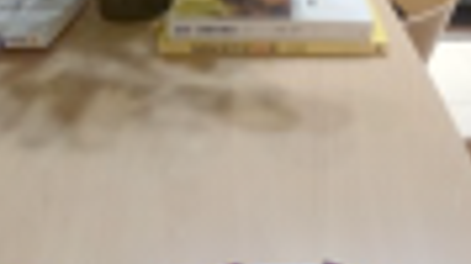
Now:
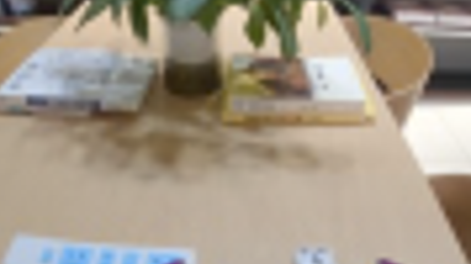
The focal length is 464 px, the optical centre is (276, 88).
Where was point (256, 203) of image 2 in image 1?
[183, 188]
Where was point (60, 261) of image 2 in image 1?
out of view
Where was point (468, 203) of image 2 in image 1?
out of view
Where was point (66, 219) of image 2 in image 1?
out of view
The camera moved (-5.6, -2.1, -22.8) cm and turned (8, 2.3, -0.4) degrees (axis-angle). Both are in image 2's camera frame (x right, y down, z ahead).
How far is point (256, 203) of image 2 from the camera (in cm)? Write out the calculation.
In image 1: (183, 188)
Lens distortion: small
With the camera's turn undone = (183, 188) rotated by (-8, -2.3, 0.4) degrees = (158, 259)
Disparity in x = 158 - 256 = -98 px
Pixels from centre = 158 - 276 = -118 px
Depth = (focal length * move right - pixels from centre * move ahead) / disparity = (464 * (-5.6) - (-118) * (-22.8)) / (-98) = (-2598.4 - 2690.4) / (-98) = -5288.8 / (-98) = 54.0 cm
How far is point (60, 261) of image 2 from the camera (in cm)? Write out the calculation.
In image 1: out of view, so can't triangulate
Depth ~ 38.8 cm
